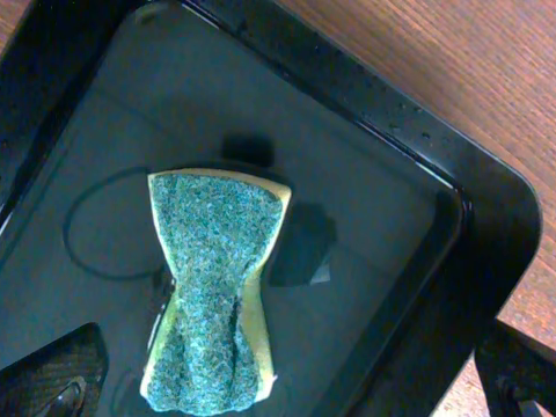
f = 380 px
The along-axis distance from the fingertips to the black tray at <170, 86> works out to 90 mm.
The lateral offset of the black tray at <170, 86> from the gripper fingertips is 50 mm to the left.
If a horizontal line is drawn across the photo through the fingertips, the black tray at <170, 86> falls above it.
